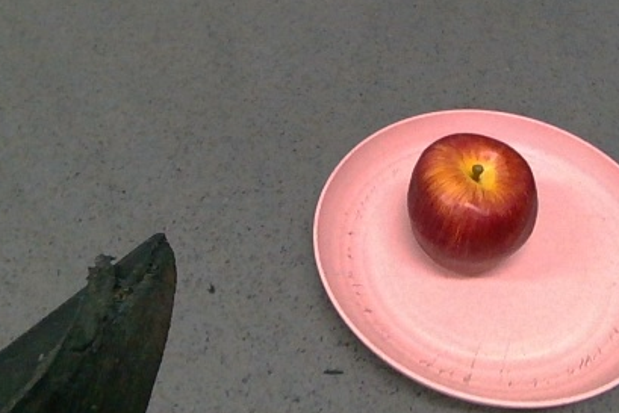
Check whether the width of the apple is under 1.8 inches.
No
How far into the scene is the apple, counting from the camera? (Unit: inches) Round it.
13 inches
